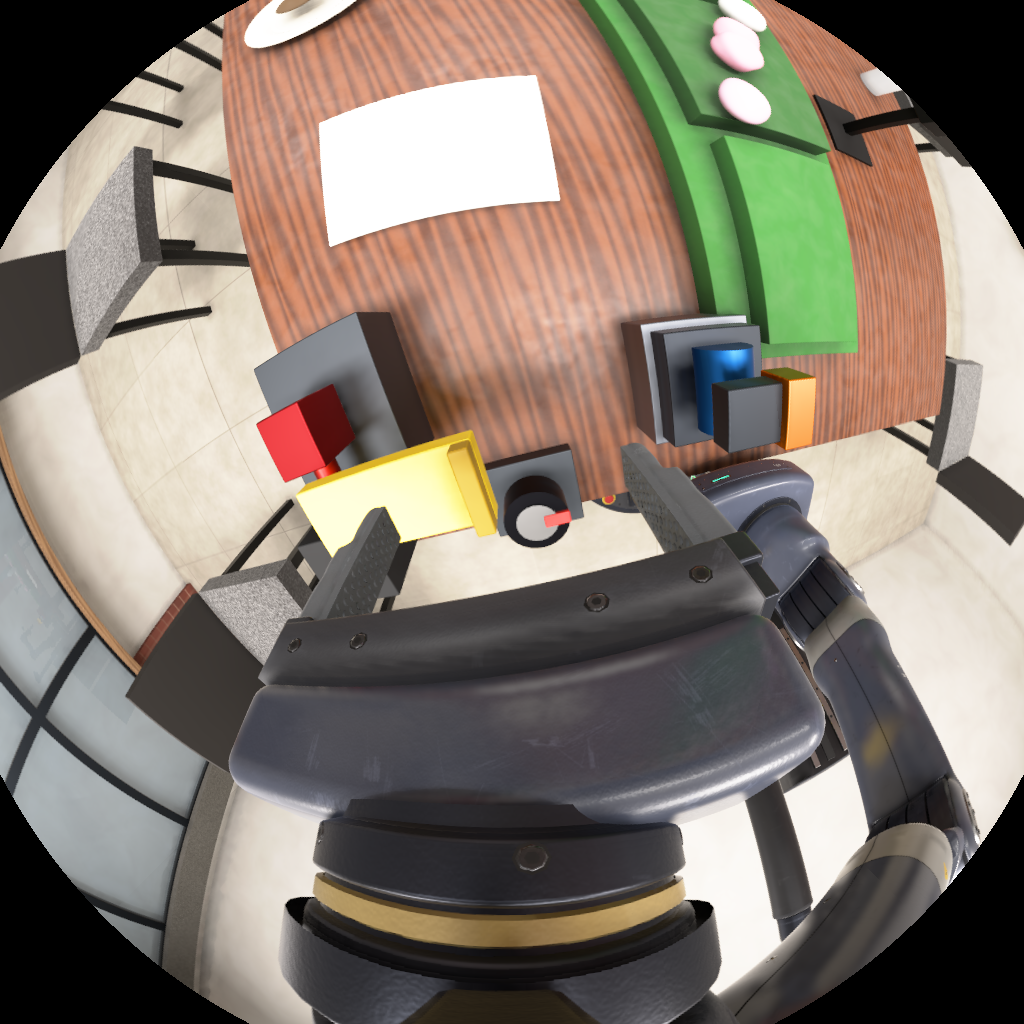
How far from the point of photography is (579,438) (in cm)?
50.6

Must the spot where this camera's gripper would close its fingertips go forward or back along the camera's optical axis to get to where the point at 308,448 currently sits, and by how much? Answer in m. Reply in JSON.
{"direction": "forward", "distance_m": 0.130}

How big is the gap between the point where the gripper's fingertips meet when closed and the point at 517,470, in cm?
34.8

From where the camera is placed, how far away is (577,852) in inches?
0.95

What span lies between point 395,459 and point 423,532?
0.212ft

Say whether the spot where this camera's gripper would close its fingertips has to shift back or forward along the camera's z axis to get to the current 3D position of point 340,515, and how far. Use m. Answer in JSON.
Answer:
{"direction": "forward", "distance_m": 0.108}

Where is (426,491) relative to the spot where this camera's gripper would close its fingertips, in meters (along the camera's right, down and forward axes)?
(-0.060, -0.007, 0.098)

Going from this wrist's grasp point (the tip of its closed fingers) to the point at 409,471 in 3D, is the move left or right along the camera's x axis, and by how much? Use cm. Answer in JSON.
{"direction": "left", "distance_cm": 7.1}

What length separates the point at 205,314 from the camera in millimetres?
900

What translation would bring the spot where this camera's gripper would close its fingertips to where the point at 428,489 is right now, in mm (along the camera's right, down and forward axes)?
(-58, -9, 97)

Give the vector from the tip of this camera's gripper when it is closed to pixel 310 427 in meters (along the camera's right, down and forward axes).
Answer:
(-0.183, -0.071, 0.123)

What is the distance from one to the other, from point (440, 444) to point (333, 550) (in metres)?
0.144

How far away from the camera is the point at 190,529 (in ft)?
4.980

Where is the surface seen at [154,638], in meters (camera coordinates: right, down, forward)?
(-2.394, 0.847, 1.313)

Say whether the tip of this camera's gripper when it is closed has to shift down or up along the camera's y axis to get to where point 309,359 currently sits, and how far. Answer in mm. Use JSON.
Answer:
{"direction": "up", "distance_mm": 165}

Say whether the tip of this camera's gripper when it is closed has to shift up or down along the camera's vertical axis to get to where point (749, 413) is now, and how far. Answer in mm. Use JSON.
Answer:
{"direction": "up", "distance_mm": 79}

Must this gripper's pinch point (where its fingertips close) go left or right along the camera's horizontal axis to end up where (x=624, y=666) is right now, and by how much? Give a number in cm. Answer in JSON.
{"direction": "right", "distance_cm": 2.1}

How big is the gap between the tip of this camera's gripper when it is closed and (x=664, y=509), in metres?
0.076

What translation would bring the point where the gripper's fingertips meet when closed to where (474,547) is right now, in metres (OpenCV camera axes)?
(-0.168, 0.171, 1.427)

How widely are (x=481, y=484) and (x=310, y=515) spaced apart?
15.6 cm
